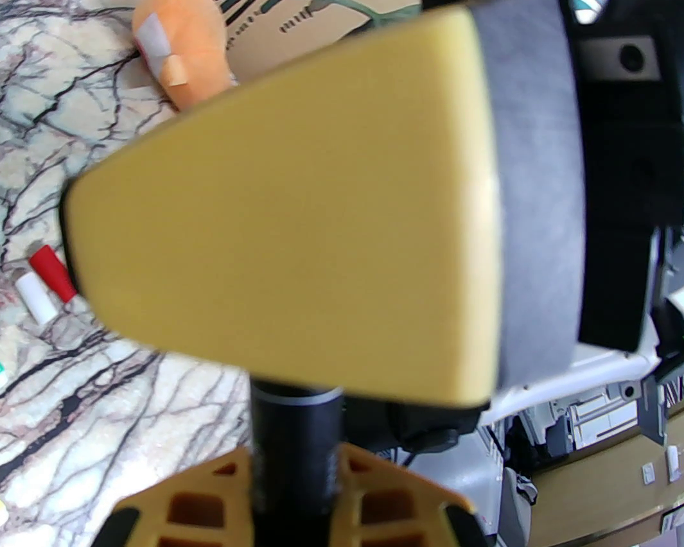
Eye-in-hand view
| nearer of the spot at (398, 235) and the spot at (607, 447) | the spot at (398, 235) |
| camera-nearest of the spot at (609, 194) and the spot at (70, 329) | the spot at (609, 194) |
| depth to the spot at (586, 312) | 74 millimetres |
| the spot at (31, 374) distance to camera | 193 millimetres |
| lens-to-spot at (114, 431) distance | 226 millimetres |
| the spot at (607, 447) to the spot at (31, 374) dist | 3554 millimetres |
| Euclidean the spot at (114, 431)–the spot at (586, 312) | 259 millimetres |
